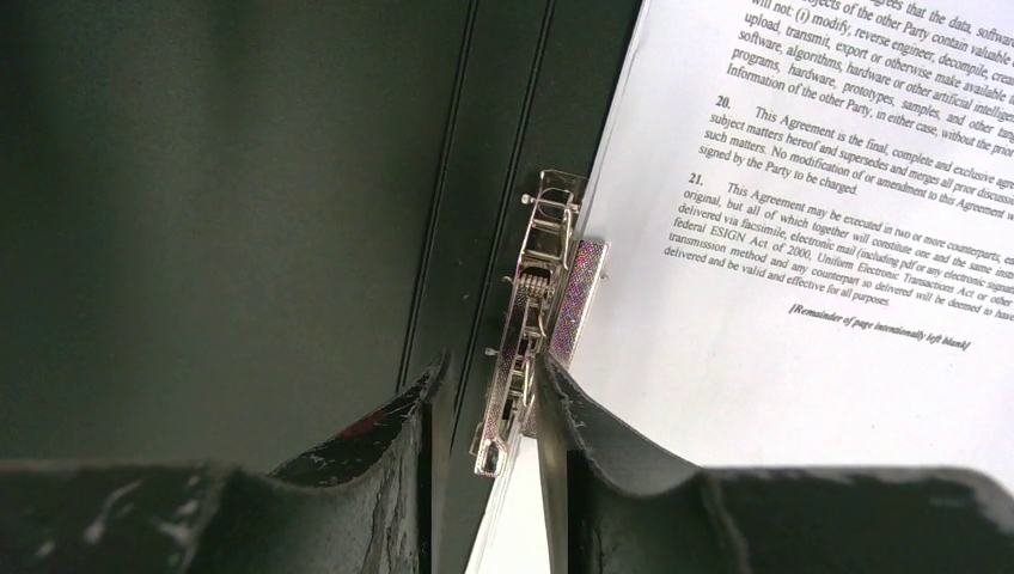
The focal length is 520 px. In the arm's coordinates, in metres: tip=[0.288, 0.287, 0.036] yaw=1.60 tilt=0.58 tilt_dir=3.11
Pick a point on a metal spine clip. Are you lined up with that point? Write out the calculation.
Metal spine clip: at (547, 248)
Where the gripper would land: (492, 339)
Offset right in the image: about 0.016 m
Offset up in the image: about 0.031 m
Image right, in the arm's axes = (cos(yaw), sin(yaw)) = (cos(1.60), sin(1.60)) = (-0.029, 1.000)
Image up, in the arm's axes = (-sin(yaw), cos(yaw)) = (-1.000, -0.029)
Move = offset right * image right + offset up * image up = 0.016 * (-0.029, 1.000) + 0.031 * (-1.000, -0.029) = (-0.031, 0.015) m
Goal = tip + move = (0.288, 0.287) + (-0.031, 0.015) = (0.257, 0.302) m
Distance to move = sqrt((-0.031)^2 + 0.015^2) = 0.034 m
Lined up (within 0.02 m)? 0.034 >= 0.02, so no
